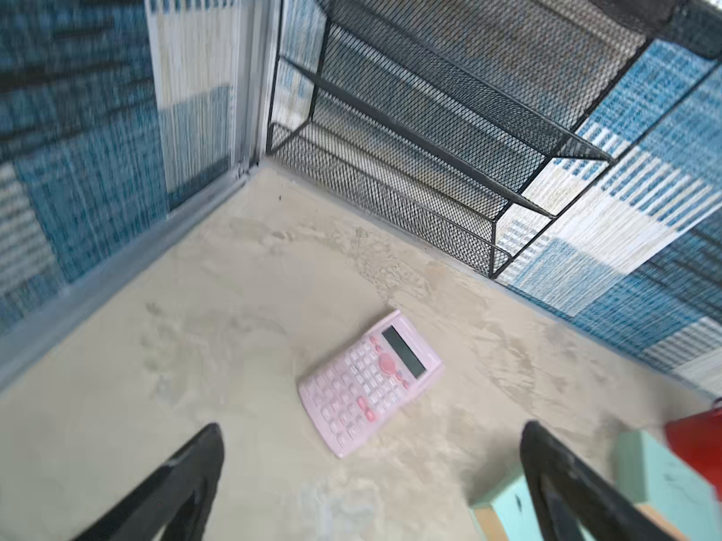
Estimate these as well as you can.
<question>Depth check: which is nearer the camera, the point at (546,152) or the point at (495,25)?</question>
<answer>the point at (495,25)</answer>
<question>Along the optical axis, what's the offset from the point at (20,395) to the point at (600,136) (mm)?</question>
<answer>~127 mm</answer>
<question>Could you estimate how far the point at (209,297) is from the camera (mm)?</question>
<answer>~309 mm</answer>
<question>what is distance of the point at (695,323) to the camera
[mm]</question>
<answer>~459 mm</answer>
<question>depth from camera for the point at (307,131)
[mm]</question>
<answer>~478 mm</answer>
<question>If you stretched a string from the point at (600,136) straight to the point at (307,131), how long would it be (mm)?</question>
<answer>~401 mm</answer>
